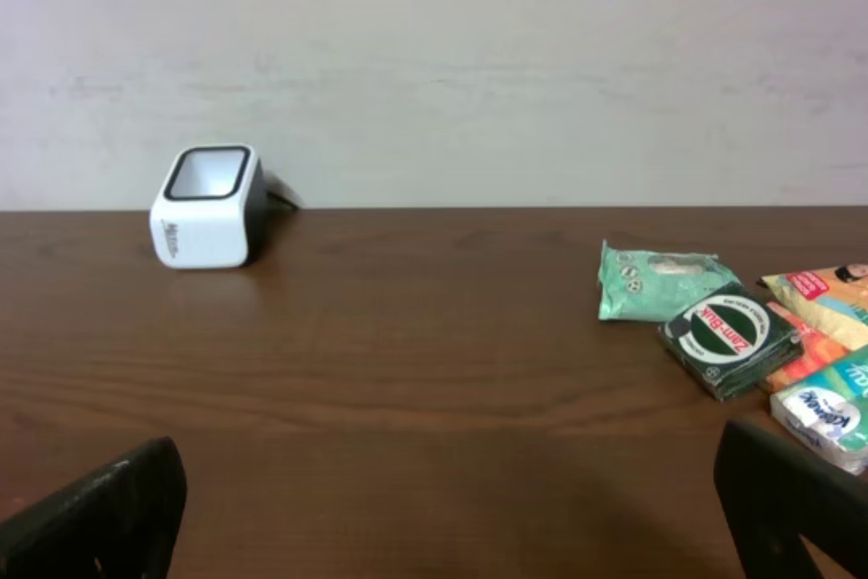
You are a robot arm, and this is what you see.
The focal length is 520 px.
(1) Sideways adjustment for the green pouch at pixel (653, 282)?
Solution: 6.6 in to the right
(2) does the gripper need to shift right to line up with the round label at pixel (727, 335)
Solution: yes
(3) Advance the TCP 7 in along its approach direction: would it remain short of the round label at pixel (727, 335)?
Solution: yes
(4) So how far away from us is the green pouch at pixel (653, 282) in this picture?
Solution: 16.1 in
